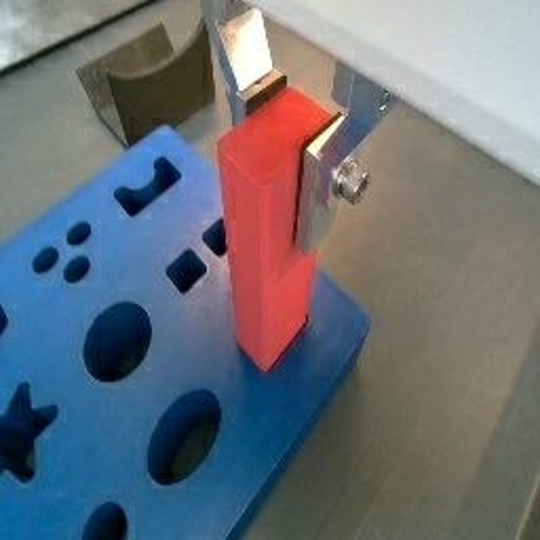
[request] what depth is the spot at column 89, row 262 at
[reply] 0.24 m
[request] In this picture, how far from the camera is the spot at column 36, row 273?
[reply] 0.24 m
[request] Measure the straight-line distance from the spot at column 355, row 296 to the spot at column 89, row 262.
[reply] 0.21 m
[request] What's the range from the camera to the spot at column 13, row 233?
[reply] 0.32 m
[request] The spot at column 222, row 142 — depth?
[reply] 0.12 m
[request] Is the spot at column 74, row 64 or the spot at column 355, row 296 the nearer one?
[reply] the spot at column 355, row 296
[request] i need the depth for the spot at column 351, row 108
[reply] 0.10 m
